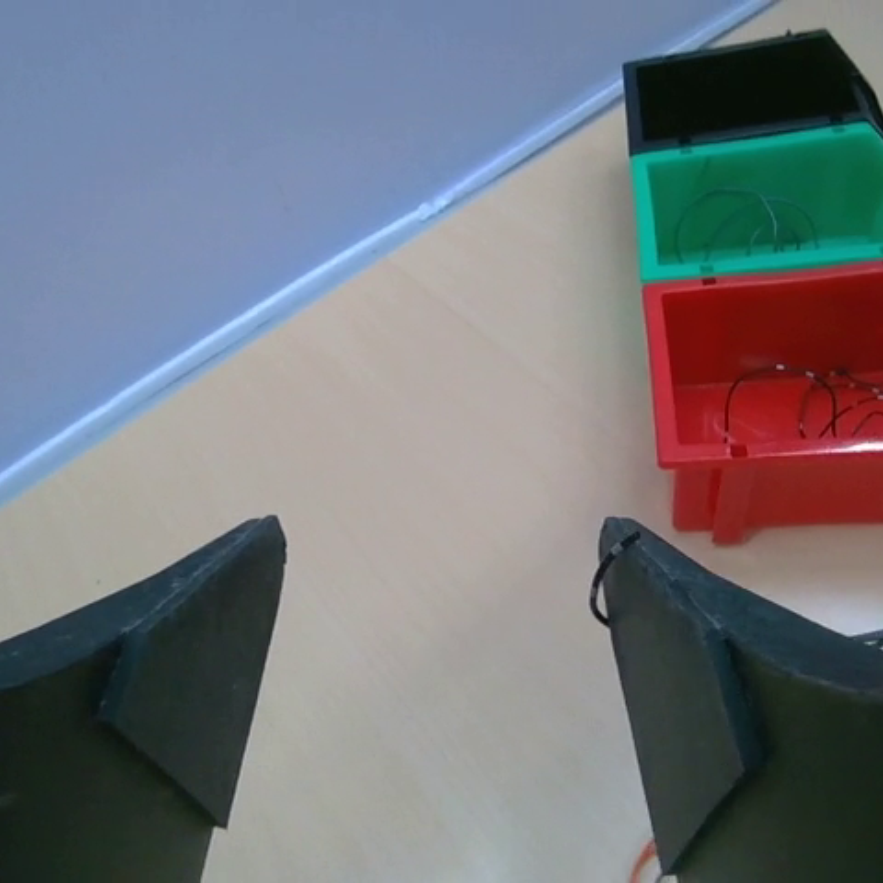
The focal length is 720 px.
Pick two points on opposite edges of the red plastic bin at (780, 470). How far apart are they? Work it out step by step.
Physical size ≈ 12.8 cm
Edges: (815, 270), (838, 523)
Size in pixels = sqrt((838 - 815)^2 + (523 - 270)^2) = 254 px
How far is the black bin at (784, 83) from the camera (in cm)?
50.6
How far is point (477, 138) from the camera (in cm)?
60.5
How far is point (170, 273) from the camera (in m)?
0.516
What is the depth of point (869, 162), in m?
0.436
